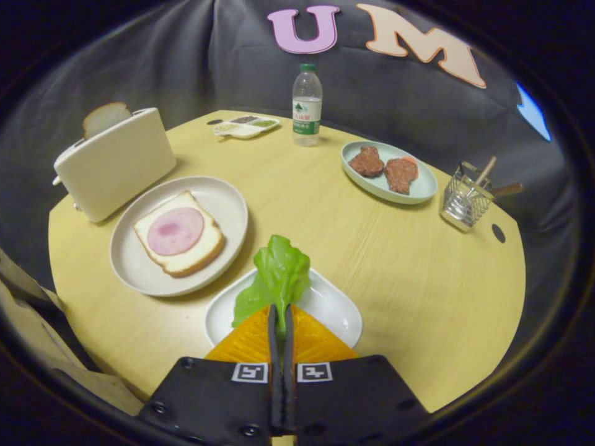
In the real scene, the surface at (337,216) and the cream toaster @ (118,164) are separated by 39 centimeters, point to point.
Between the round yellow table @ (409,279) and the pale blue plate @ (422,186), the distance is 23 centimeters.
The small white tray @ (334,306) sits 20 centimeters from the camera.
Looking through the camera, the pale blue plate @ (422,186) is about 36 centimeters away.
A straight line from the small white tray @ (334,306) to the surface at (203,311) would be 15 centimeters long.
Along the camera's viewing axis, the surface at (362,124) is 56 centimeters out.
